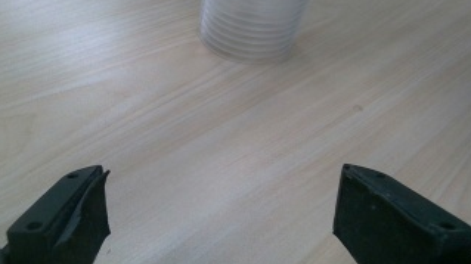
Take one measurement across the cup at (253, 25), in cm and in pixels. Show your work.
Real size: about 6.4 cm
Opposite edges: (201, 25), (297, 25)
Size in the image = 297 - 201 = 96 px
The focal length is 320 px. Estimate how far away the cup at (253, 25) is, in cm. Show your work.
Depth = focal length * real size / size in the image = 320 * 6.4 / 96 = 21.3 cm
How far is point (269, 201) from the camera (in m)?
0.160
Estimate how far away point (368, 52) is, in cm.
24.5
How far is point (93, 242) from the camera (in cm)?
8.9
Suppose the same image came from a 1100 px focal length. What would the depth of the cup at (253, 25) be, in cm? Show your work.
Depth = focal length * real size / size in the image = 1100 * 6.4 / 96 = 73.3 cm
